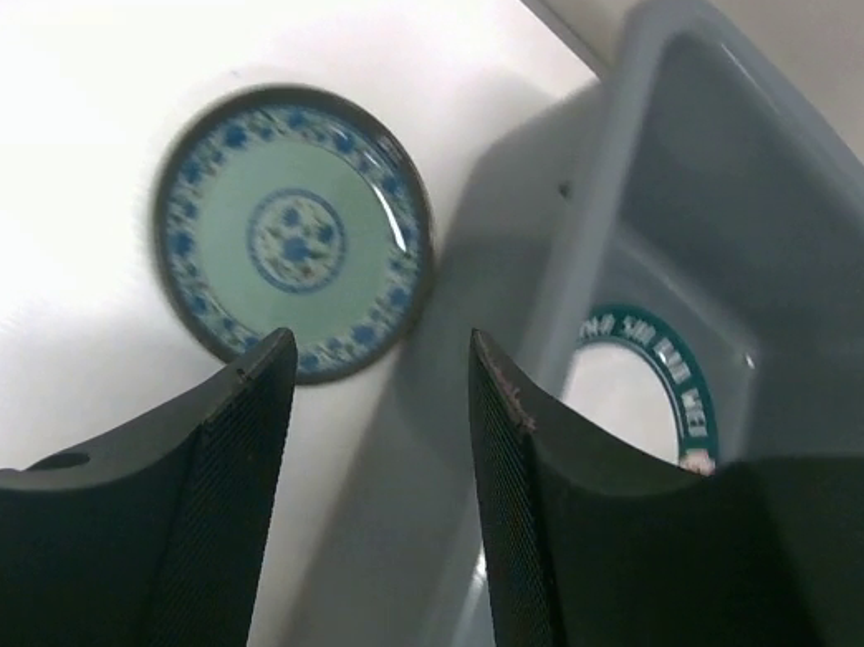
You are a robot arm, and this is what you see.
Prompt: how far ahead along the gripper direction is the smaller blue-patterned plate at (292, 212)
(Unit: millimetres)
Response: 153 mm.

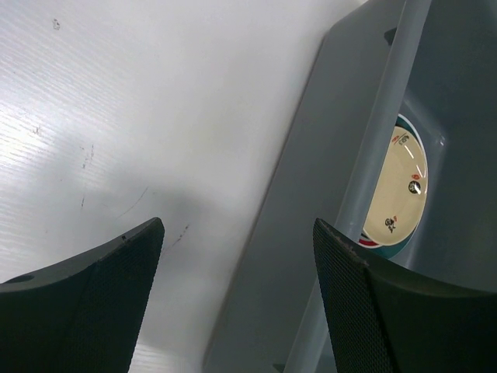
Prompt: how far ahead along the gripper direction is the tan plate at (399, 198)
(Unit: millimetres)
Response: 174 mm.

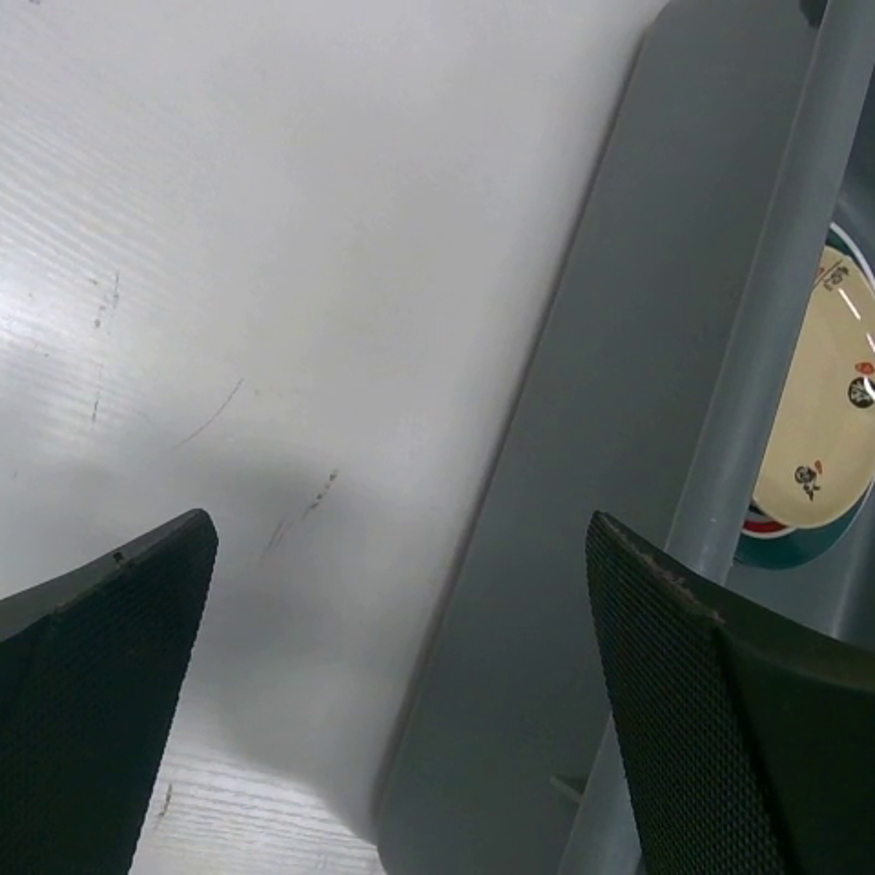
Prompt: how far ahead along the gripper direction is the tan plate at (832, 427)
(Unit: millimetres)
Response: 187 mm.

